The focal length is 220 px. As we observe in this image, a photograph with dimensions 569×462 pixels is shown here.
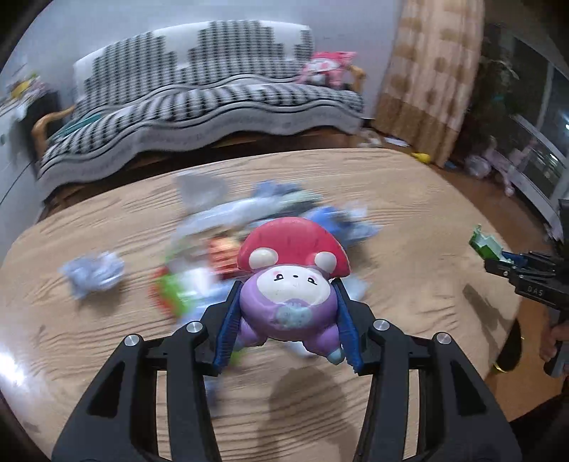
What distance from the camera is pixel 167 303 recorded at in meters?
0.19

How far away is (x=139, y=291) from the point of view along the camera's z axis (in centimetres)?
20.6

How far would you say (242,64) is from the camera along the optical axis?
101.9 cm

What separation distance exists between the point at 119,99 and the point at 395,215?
1.39 metres

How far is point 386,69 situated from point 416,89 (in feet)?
1.29

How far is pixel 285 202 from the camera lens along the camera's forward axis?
28.2 cm

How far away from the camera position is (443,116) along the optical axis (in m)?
1.34

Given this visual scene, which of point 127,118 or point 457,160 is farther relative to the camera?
point 457,160

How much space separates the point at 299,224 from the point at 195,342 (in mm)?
79

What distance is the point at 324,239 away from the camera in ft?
0.39

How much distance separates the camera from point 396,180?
42.0cm

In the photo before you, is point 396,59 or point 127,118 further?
point 396,59

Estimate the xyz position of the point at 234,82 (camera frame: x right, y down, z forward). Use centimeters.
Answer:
(-29.3, -85.5, 103.3)

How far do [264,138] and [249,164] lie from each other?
0.55 m

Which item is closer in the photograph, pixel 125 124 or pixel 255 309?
pixel 255 309

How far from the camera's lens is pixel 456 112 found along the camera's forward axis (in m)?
1.23

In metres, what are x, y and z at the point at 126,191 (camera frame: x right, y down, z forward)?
(-0.303, -0.076, 0.332)
